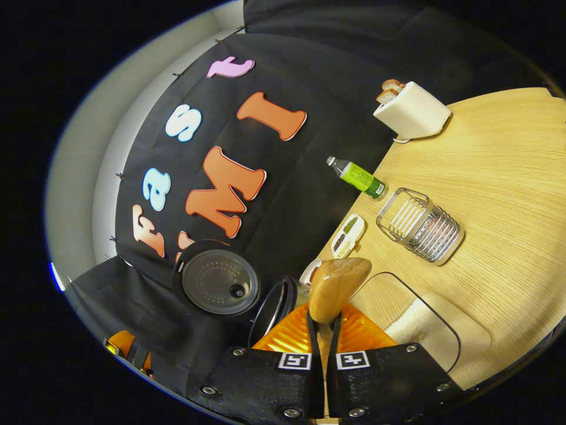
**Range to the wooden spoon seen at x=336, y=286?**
About 9.3 centimeters from the camera.

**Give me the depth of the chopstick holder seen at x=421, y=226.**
Roughly 16.5 centimeters from the viewpoint.

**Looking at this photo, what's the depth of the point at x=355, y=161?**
The camera is 68.0 centimeters from the point at x=355, y=161.

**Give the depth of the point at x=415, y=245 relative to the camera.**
Somewhere near 17.9 centimeters.

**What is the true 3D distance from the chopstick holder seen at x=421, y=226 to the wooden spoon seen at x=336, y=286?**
roughly 14.4 centimeters

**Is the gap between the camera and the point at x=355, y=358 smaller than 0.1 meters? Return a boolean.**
True

